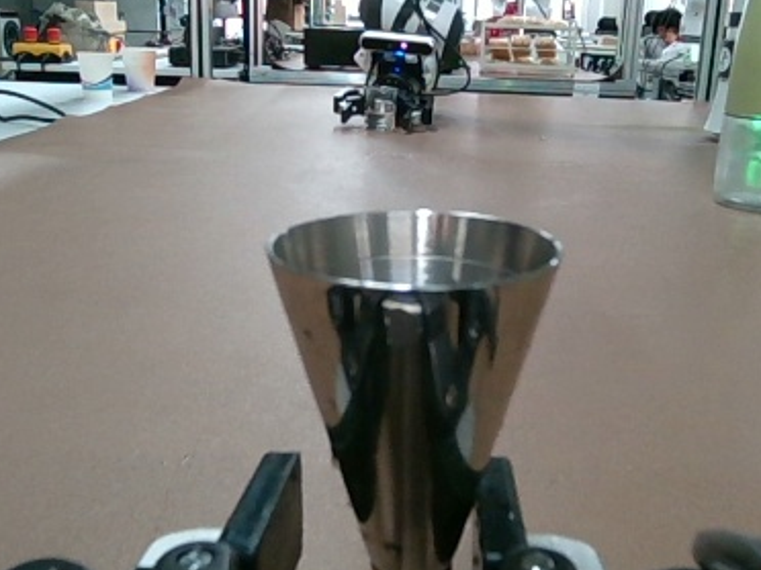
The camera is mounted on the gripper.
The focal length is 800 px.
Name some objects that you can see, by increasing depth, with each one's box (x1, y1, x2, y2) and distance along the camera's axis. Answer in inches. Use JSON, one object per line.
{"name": "white paper cup", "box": [76, 51, 115, 100], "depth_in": 59.1}
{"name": "white paper cup", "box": [121, 47, 155, 92], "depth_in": 65.5}

